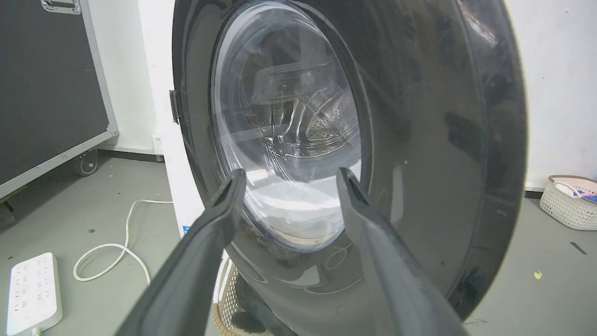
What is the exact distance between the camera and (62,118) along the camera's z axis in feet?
2.705

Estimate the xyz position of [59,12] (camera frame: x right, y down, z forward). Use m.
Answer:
(-0.845, -0.536, 0.746)

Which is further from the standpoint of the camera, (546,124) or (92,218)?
(546,124)

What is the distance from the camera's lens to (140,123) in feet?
3.548

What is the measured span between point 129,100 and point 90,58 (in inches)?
8.34

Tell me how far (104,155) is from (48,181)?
0.872ft

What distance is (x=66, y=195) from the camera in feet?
2.941

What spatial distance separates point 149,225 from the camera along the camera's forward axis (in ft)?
2.553

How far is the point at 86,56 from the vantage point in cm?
88.8

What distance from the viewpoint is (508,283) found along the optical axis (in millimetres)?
664

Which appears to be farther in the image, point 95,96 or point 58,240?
point 95,96

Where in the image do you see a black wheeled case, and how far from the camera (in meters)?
(46, 84), 0.749 meters

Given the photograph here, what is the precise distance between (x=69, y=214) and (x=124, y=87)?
0.570 metres

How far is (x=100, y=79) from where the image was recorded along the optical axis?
3.179 feet

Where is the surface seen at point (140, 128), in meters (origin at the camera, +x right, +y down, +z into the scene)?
(-0.762, -0.169, 1.093)

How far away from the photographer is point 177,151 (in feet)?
1.612

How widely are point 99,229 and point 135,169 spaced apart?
41.0 centimetres
